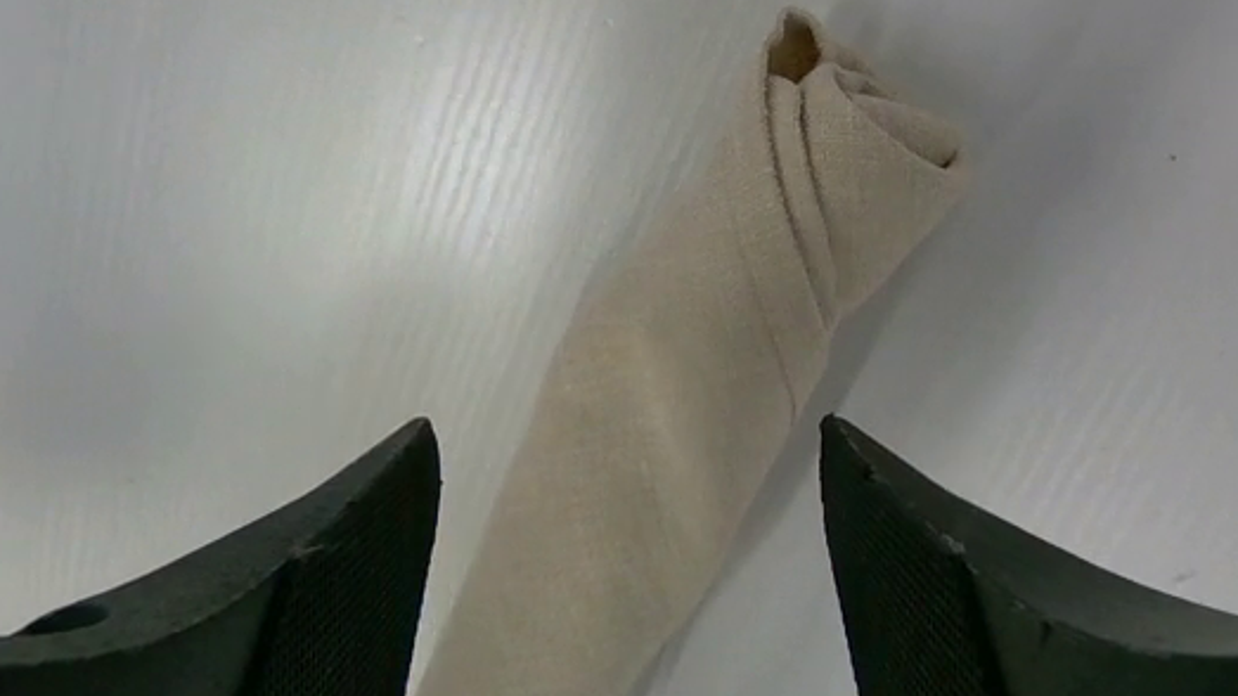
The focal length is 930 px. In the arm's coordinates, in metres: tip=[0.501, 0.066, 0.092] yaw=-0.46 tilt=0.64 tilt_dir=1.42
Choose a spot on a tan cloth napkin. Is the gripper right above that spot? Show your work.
Tan cloth napkin: pixel (685, 370)
Spot straight below the gripper: (676, 338)
Offset right in the picture ≈ 0.001 m
Offset up in the picture ≈ -0.007 m
Picture right, in the arm's axes = (cos(yaw), sin(yaw)) = (cos(-0.46), sin(-0.46)) = (0.896, -0.444)
Picture up, in the arm's axes = (-sin(yaw), cos(yaw)) = (0.444, 0.896)
Move = offset right · picture right + offset up · picture up = 0.001 · (0.896, -0.444) + (-0.007) · (0.444, 0.896) = (-0.002, -0.007) m
New position = tip + move = (0.501, 0.066) + (-0.002, -0.007) = (0.499, 0.059) m
Length of the move = √((-0.002)² + (-0.007)²) = 0.007 m
Lined up (within 0.02 m)? 0.007 < 0.02, so yes
